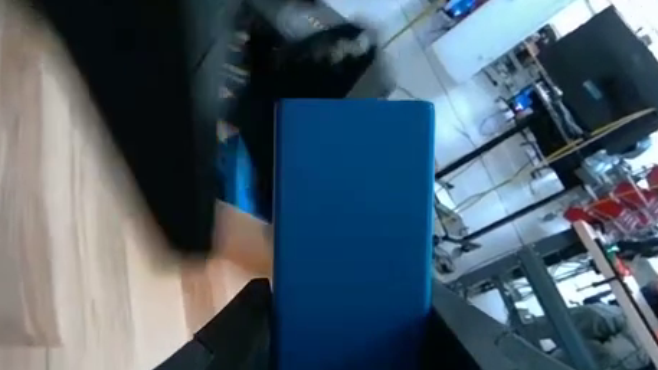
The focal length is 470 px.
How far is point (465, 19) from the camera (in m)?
4.071
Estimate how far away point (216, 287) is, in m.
0.379
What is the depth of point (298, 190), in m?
0.085
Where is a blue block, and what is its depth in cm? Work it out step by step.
Pixel: (354, 144)
Opposite edges: (273, 260), (430, 262)
Span in the image = sqrt((430 - 273)^2 + (262 - 260)^2) = 157 px
Physical span: about 2.9 cm
Distance from the camera = focal length * physical span / span in the image = 470 * 2.9 / 157 = 8.7 cm
